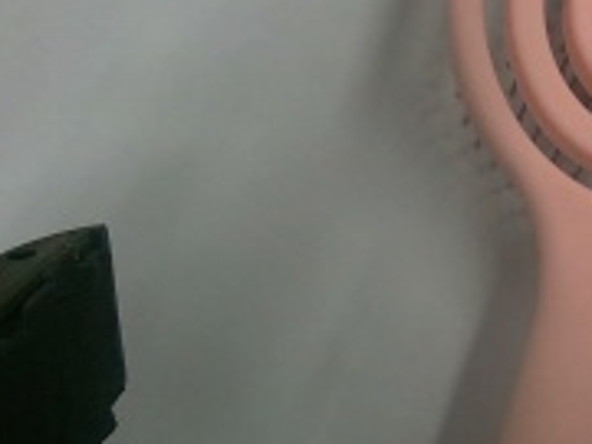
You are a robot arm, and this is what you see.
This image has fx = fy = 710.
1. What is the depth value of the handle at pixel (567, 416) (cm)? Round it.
10 cm
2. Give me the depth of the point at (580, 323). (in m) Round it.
0.10 m
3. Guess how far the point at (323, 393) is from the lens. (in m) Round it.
0.13 m
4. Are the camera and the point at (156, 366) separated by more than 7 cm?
yep
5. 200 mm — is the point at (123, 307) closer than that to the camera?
yep
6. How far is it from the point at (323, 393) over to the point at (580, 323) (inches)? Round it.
2 in
